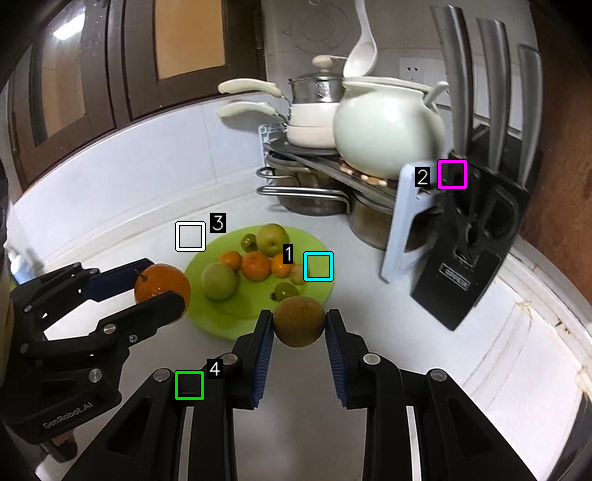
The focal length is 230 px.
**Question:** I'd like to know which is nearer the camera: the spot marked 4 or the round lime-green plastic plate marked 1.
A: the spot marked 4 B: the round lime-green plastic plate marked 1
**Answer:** A: the spot marked 4

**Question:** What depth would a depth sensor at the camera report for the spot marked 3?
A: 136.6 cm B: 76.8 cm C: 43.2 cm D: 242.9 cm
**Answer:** C: 43.2 cm

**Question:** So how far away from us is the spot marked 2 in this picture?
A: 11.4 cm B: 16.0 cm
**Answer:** B: 16.0 cm

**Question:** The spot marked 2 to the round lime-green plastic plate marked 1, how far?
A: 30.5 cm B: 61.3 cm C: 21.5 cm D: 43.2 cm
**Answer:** C: 21.5 cm

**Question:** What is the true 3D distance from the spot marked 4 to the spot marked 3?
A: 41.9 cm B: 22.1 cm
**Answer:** A: 41.9 cm

